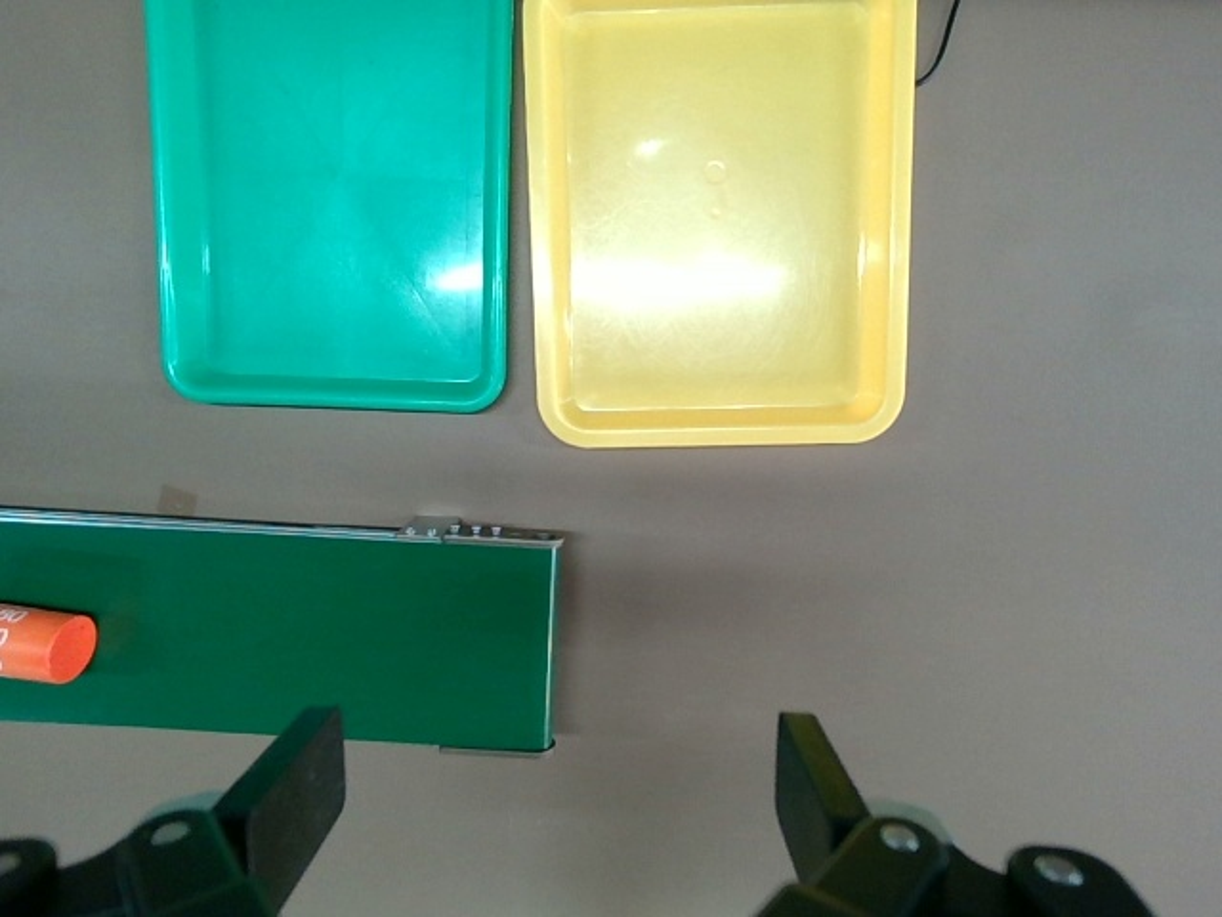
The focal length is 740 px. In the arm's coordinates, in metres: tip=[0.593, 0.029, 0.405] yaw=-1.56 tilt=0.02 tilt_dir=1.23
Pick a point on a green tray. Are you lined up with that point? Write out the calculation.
Green tray: at (235, 625)
Spot straight below the gripper: (608, 482)
Offset right in the image ~ -0.264 m
Offset up in the image ~ -0.090 m
Image right, in the arm's axes = (cos(yaw), sin(yaw)) = (cos(-1.56), sin(-1.56)) = (0.011, -1.000)
Image up, in the arm's axes = (-sin(yaw), cos(yaw)) = (1.000, 0.011)
Move = offset right * image right + offset up * image up = -0.264 * (0.011, -1.000) + (-0.090) * (1.000, 0.011) = (-0.093, 0.263) m
New position = tip + move = (0.593, 0.029) + (-0.093, 0.263) = (0.500, 0.292) m
Distance to move = sqrt((-0.093)**2 + 0.263**2) = 0.279 m
Lined up (within 0.02 m)? 0.279 >= 0.02, so no
